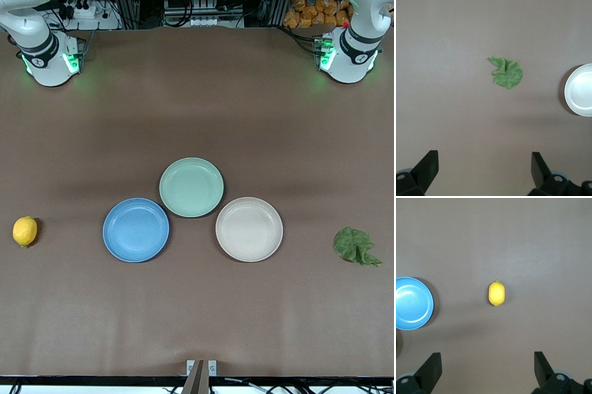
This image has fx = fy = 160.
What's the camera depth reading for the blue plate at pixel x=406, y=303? Roughly 0.602 meters
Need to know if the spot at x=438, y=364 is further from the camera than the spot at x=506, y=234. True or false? False
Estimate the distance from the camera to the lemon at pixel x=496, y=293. Roughly 0.551 meters
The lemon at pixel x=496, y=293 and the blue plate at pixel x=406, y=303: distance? Roughly 0.345 meters
